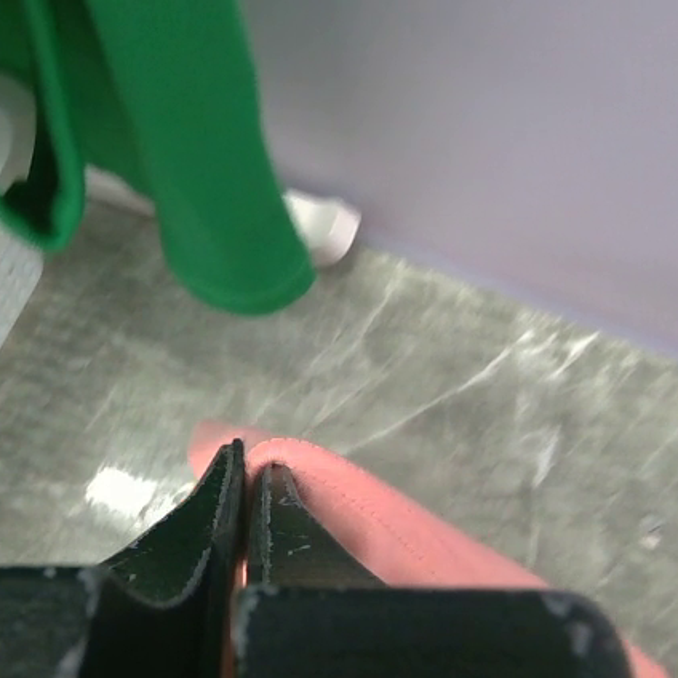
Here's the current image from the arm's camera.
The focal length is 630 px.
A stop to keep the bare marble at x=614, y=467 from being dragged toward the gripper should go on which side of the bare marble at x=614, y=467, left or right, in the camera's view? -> left
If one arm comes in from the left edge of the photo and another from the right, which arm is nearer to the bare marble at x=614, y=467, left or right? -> right
